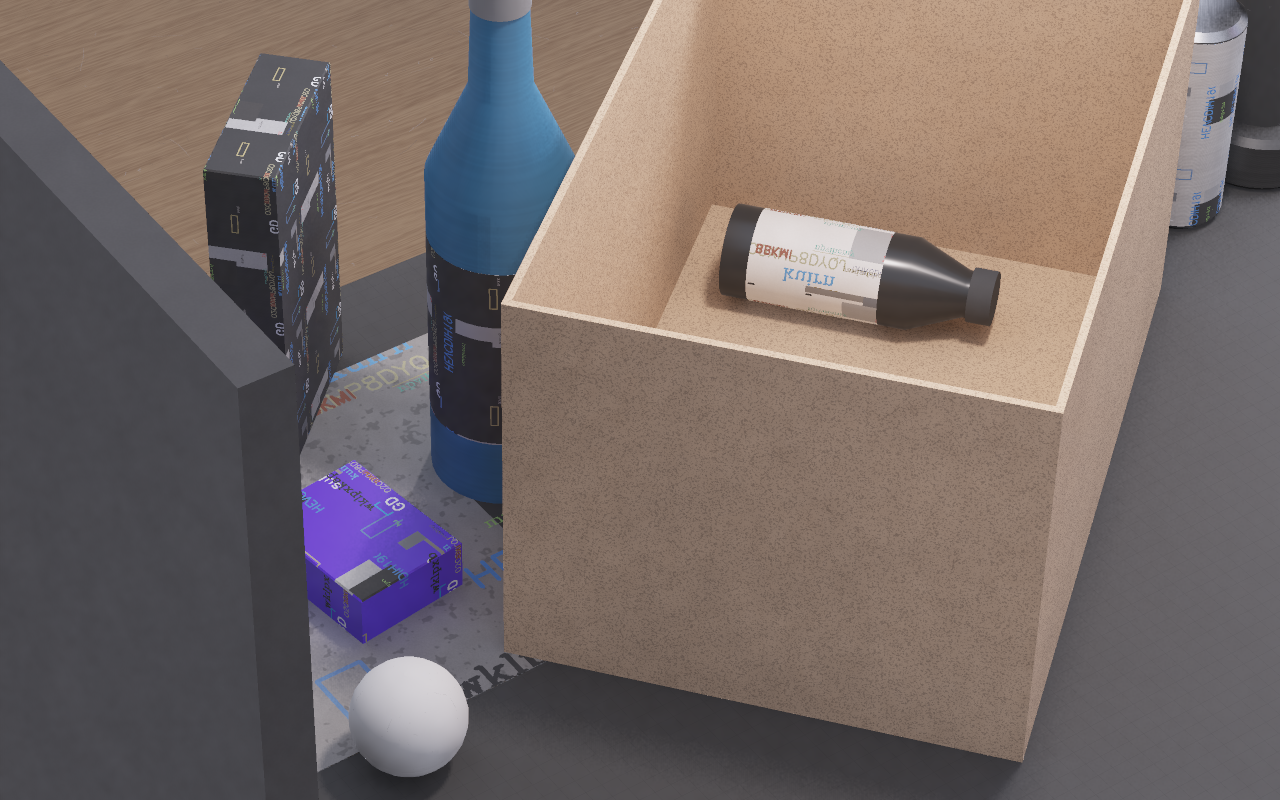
> Is the ball at (408, 717) farther from the camera than the bottle at (850, 271), or is it the other way around?
a) the bottle
b) the ball
a
> Tell me the distance from the viewpoint to the box at (373, 553).
a) 3.09 m
b) 1.87 m
b
> What's the camera depth reading for pixel (978, 444)?
a) 7.58 m
b) 1.69 m
c) 4.60 m
d) 2.79 m
b
> What's the depth of pixel (515, 326) in this frame?
a) 1.09 m
b) 0.69 m
c) 1.73 m
c
> Along the viewing direction, how far away is pixel (880, 482)?
a) 0.63 m
b) 1.72 m
c) 1.04 m
b
> Depth of pixel (364, 516) from the viewer?
a) 3.53 m
b) 1.89 m
c) 6.59 m
b
> What's the z-distance of pixel (425, 324) from the camera?
a) 2.06 m
b) 5.41 m
c) 3.34 m
a
